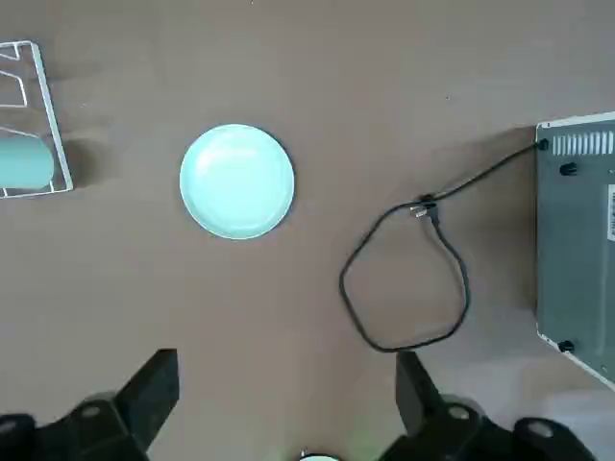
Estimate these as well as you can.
Q: Say the depth of the spot at pixel (x=178, y=285).
(A) 658mm (B) 1371mm
A: A
Q: How far away does the spot at pixel (x=524, y=138) sit from the point where this was shot?
(A) 1212mm (B) 610mm (C) 1707mm (D) 860mm
A: B
Q: How far back from the lens is the spot at pixel (x=444, y=333)?
(A) 682mm (B) 1427mm
A: A
Q: how far away is the spot at pixel (x=307, y=299) from the camera in this shot
(A) 665mm (B) 83mm (C) 332mm (D) 166mm
A: A
Q: Looking at this photo, what's the depth of the spot at pixel (x=197, y=285)?
(A) 168mm (B) 85mm (C) 658mm (D) 333mm
A: C
